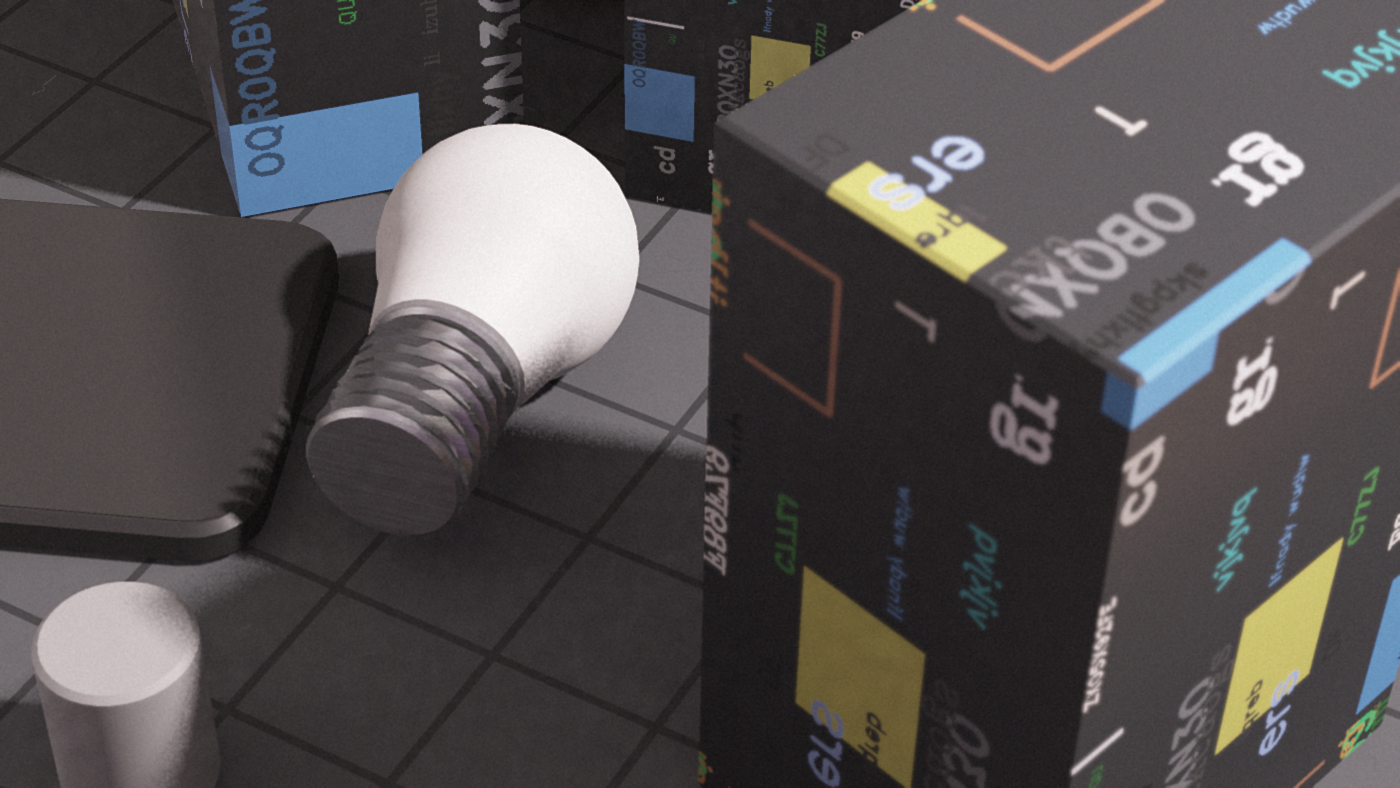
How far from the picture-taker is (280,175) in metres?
0.476

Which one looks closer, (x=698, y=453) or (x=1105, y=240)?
(x=1105, y=240)

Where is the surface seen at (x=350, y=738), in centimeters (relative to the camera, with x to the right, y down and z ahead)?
(-5.1, 5.0, 39.4)

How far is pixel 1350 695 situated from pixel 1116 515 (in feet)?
0.350

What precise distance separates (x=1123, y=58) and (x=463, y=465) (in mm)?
131

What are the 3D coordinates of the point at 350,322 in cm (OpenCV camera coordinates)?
(-5.9, -1.2, 46.1)

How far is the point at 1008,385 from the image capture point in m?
0.292

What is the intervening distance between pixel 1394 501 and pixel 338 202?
20.9cm

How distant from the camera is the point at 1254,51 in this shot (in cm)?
31.8

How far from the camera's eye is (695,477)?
43.5cm

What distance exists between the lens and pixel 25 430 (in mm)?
428

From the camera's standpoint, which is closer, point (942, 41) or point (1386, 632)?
point (942, 41)

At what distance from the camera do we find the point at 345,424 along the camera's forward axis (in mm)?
398

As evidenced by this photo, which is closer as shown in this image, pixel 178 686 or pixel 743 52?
pixel 178 686

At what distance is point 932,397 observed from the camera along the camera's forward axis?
0.993ft

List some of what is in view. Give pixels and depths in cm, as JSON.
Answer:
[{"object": "bulb", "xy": [471, 318], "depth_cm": 41.3}]

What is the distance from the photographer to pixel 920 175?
300 mm

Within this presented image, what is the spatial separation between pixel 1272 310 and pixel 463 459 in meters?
0.149
